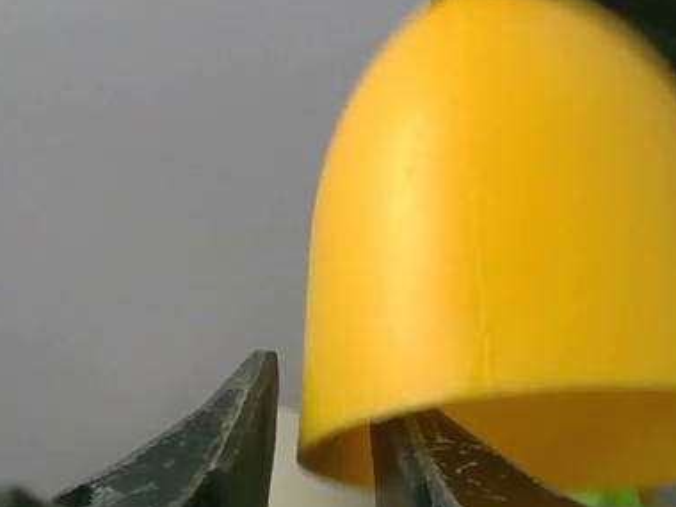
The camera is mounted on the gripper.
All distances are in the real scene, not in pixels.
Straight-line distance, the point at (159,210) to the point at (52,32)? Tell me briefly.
That's roughly 0.182 meters.
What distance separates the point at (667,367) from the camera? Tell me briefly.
Somewhere near 0.098 meters.
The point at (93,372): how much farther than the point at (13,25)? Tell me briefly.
That's about 0.113 meters.
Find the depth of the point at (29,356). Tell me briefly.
It's roughly 0.679 meters from the lens.
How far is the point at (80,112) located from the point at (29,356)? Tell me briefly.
Just about 0.245 meters.
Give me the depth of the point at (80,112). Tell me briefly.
0.629 meters from the camera.
